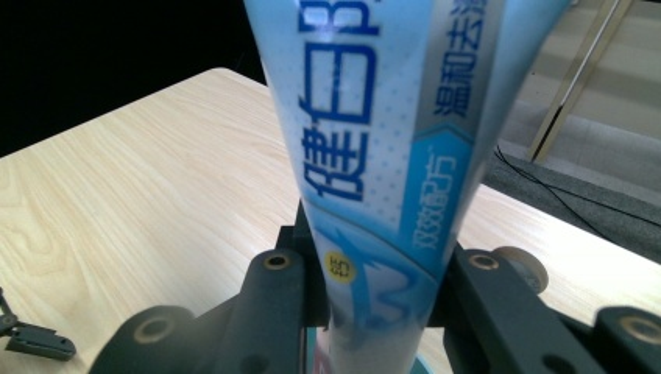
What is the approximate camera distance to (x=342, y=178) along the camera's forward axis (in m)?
0.054

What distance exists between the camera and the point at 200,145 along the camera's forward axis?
0.439 meters

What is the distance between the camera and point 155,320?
6.0 centimetres

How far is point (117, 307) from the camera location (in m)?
0.280

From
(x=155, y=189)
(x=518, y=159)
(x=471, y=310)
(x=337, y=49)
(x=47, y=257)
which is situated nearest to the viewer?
(x=337, y=49)

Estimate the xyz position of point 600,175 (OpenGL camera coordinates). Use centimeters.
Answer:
(106.4, 4.4, -131.9)

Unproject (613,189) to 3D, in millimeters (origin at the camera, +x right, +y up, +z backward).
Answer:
(1097, -11, -1300)

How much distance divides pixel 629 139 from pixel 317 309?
5.112 ft

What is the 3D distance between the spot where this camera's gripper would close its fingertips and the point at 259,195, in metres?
0.273

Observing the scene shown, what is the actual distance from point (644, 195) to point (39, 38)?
73.64 inches

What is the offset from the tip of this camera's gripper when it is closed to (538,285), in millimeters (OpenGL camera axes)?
(176, -82, -186)

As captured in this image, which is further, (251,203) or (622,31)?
(622,31)

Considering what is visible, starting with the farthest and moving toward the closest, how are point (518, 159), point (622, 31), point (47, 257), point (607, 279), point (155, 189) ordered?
point (518, 159) → point (622, 31) → point (155, 189) → point (47, 257) → point (607, 279)

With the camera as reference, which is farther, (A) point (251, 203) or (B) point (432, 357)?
(A) point (251, 203)

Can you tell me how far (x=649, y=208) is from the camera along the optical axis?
1.236m

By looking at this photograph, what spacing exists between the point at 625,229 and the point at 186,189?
4.736ft

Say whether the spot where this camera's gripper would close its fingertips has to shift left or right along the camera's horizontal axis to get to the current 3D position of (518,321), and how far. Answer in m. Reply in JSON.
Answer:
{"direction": "right", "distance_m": 0.023}

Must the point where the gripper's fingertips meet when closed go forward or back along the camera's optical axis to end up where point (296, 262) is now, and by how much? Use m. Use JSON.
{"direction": "back", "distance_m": 0.038}

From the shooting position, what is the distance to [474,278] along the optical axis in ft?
0.225

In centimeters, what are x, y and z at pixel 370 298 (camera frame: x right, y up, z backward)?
(0.8, -2.3, -6.9)

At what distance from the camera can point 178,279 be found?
29.9 centimetres

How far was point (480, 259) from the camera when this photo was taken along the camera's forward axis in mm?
76

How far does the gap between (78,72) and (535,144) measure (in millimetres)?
1541

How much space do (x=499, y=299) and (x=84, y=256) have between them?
1.215 ft

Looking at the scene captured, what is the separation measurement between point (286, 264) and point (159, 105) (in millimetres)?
525

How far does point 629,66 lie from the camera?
3.411 ft

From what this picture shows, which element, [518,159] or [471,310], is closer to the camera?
[471,310]
